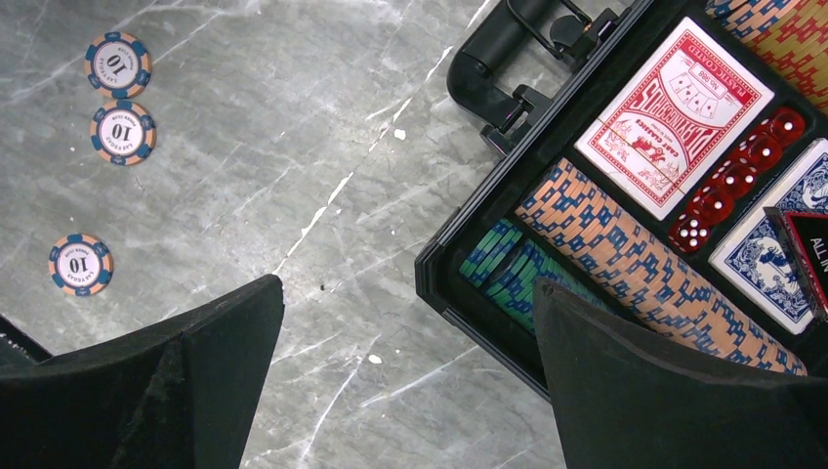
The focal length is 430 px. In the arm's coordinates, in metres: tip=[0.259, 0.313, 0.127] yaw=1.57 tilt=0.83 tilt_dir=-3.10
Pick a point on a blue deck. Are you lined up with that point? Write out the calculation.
Blue deck: at (771, 234)
Where the gripper would land if it went straight down: (417, 264)
Offset right in the picture ≈ 0.196 m
Offset up in the picture ≈ 0.014 m
Picture right, in the arm's axes = (cos(yaw), sin(yaw)) = (cos(1.57), sin(1.57)) = (0.001, 1.000)
Picture up, in the arm's axes = (-sin(yaw), cos(yaw)) = (-1.000, 0.001)
Move = offset right × picture right + offset up × picture up = 0.196 × (0.001, 1.000) + 0.014 × (-1.000, 0.001) = (-0.014, 0.196) m
New position = tip + move = (0.259, 0.313) + (-0.014, 0.196) = (0.245, 0.509) m
Distance to move = √((-0.014)² + 0.196²) = 0.196 m
Lined up (within 0.02 m)? 0.196 ≥ 0.02, so no
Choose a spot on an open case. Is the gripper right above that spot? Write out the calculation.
Open case: at (437, 282)
Where the gripper would land if it went straight down: (417, 264)
Offset right in the picture ≈ 0.010 m
Offset up in the picture ≈ -0.009 m
Picture right, in the arm's axes = (cos(yaw), sin(yaw)) = (cos(1.57), sin(1.57)) = (0.001, 1.000)
Picture up, in the arm's axes = (-sin(yaw), cos(yaw)) = (-1.000, 0.001)
Move = offset right × picture right + offset up × picture up = 0.010 × (0.001, 1.000) + (-0.009) × (-1.000, 0.001) = (0.009, 0.010) m
New position = tip + move = (0.259, 0.313) + (0.009, 0.010) = (0.268, 0.323) m
Distance to move = √(0.009² + 0.010²) = 0.013 m
Lined up (within 0.02 m)? 0.013 < 0.02, so yes
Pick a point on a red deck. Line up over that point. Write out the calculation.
Red deck: at (674, 117)
Where the gripper would land if it went straight down: (417, 264)
Offset right in the picture ≈ 0.139 m
Offset up in the picture ≈ 0.078 m
Picture right, in the arm's axes = (cos(yaw), sin(yaw)) = (cos(1.57), sin(1.57)) = (0.001, 1.000)
Picture up, in the arm's axes = (-sin(yaw), cos(yaw)) = (-1.000, 0.001)
Move = offset right × picture right + offset up × picture up = 0.139 × (0.001, 1.000) + 0.078 × (-1.000, 0.001) = (-0.078, 0.139) m
New position = tip + move = (0.259, 0.313) + (-0.078, 0.139) = (0.181, 0.452) m
Distance to move = √((-0.078)² + 0.139²) = 0.159 m
Already lined up (within 0.02 m)? 0.159 ≥ 0.02, so no
